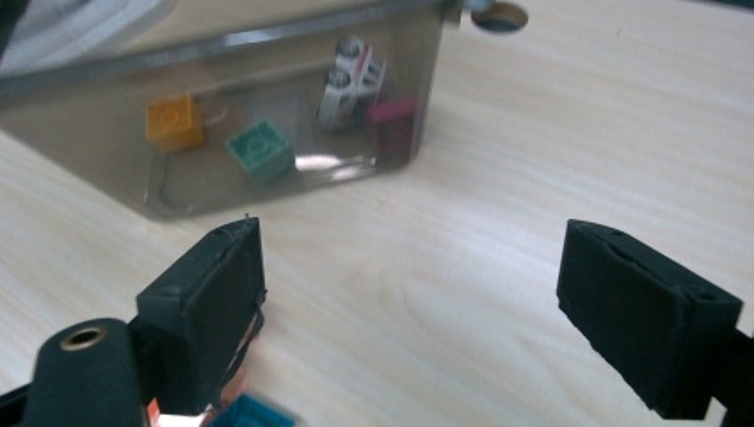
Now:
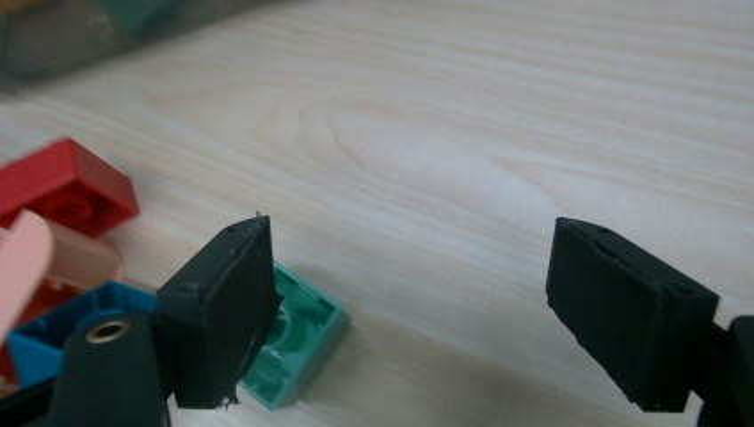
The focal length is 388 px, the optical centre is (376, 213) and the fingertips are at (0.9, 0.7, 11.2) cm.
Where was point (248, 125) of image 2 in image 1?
[341, 277]
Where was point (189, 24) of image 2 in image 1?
[304, 184]
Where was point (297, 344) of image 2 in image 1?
out of view
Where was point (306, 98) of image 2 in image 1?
[385, 263]
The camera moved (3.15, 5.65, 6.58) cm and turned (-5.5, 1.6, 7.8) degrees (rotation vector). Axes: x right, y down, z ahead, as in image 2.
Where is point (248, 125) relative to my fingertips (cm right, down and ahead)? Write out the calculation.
Same point in image 1: (341, 277)
Lens distortion: small
Corrected for the turn = (341, 277) rotated by (5.5, -1.6, -7.8) degrees = (337, 244)
Shift in y = 244 - 125 = 119 px
Pixels from centre = 244 - 213 = 31 px
Depth = (focal length · move down - pixels from centre · move ahead) / shift = (388 · 5.65 - 31 · 6.58) / 119 = (2192.2 - 203.98) / 119 = 1988.22 / 119 = 16.7 cm
Right of the camera = (x - centre x) · depth / focal length = (248 - 376) · 16.7 / 388 = -5.5 cm
Down from the camera = (y - centre y) · depth / focal length = (125 - 213) · 16.7 / 388 = -3.8 cm
From the fingertips = (right, down, depth) - fingertips = (-5.5, -3.8, 16.7) - (0.9, 0.7, 11.2) = (-6.4, -4.5, 5.5) cm
Would closing now pinch that exact spot? no
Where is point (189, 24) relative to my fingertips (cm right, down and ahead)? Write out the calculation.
Same point in image 1: (304, 184)
Lens distortion: small
Corrected for the turn = (304, 184) rotated by (5.5, -1.6, -7.8) degrees = (286, 157)
Shift in y = 157 - 24 = 133 px
Pixels from centre = 157 - 213 = -56 px
Depth = (focal length · move down - pixels from centre · move ahead) / shift = (388 · 5.65 - (-56) · 6.58) / 133 = (2192.2 - (-368.48)) / 133 = 2560.68 / 133 = 19.3 cm
Right of the camera ≈ -9.4 cm
Down from the camera ≈ -9.5 cm
From the fingertips = (right, down, depth) - fingertips = (-9.4, -9.5, 19.3) - (0.9, 0.7, 11.2) = (-10.3, -10.2, 8.1) cm
Would closing now pinch that exact spot? no
